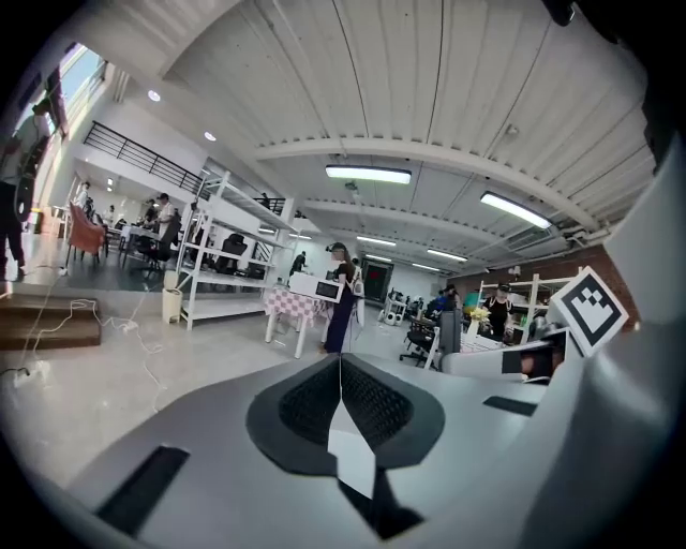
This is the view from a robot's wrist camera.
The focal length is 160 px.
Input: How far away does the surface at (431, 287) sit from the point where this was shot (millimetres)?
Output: Looks like 4717 millimetres.
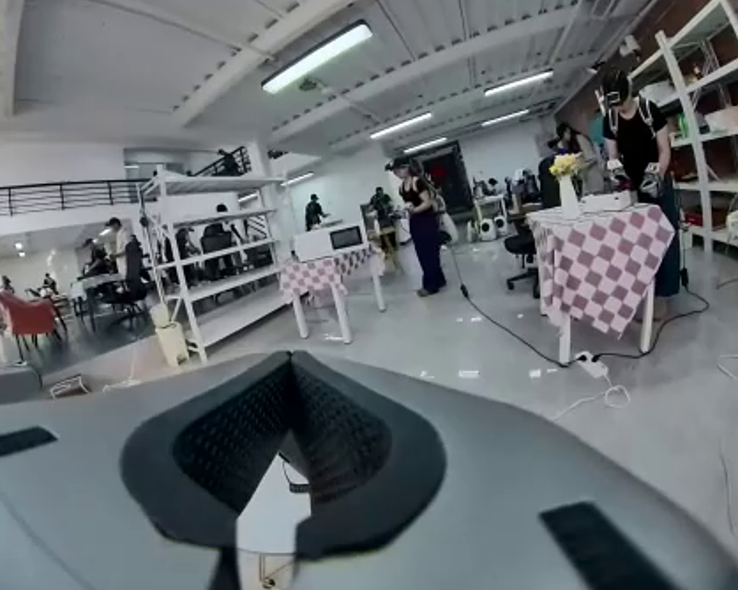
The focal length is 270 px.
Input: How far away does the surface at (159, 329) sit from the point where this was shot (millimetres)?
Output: Looks like 2121 millimetres.
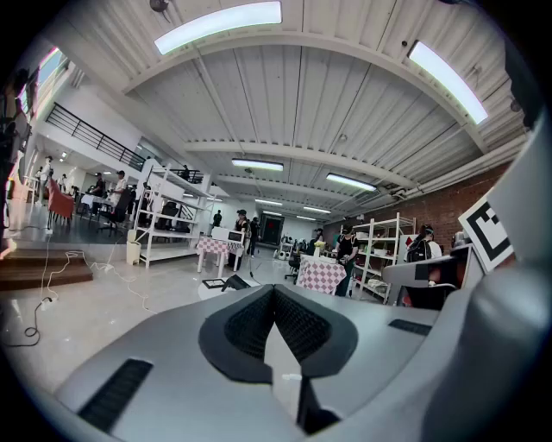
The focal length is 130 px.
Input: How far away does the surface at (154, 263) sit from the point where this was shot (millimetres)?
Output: Looks like 2016 millimetres.
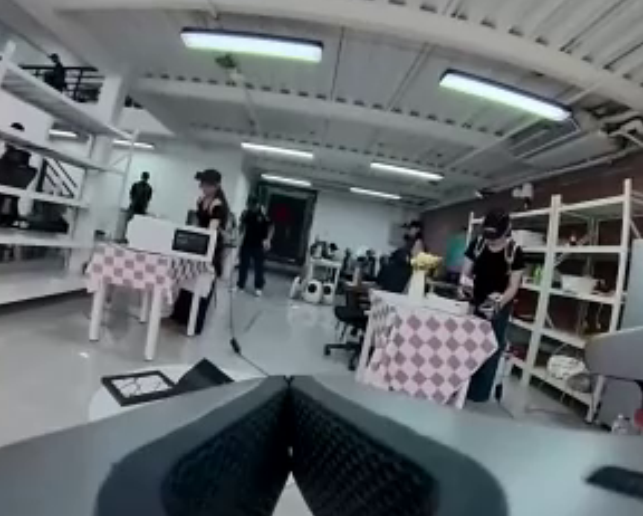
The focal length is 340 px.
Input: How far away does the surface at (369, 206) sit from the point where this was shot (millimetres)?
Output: Looks like 5599 millimetres.
